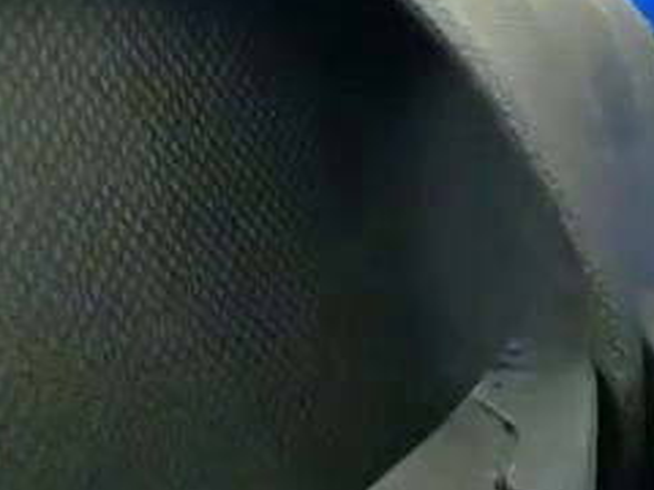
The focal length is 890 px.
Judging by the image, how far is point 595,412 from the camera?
2.83 inches

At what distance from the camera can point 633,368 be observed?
0.084 m

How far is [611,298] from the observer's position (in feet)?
0.285

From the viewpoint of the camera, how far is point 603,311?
86 mm

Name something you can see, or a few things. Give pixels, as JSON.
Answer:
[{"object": "black slide", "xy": [159, 202]}]
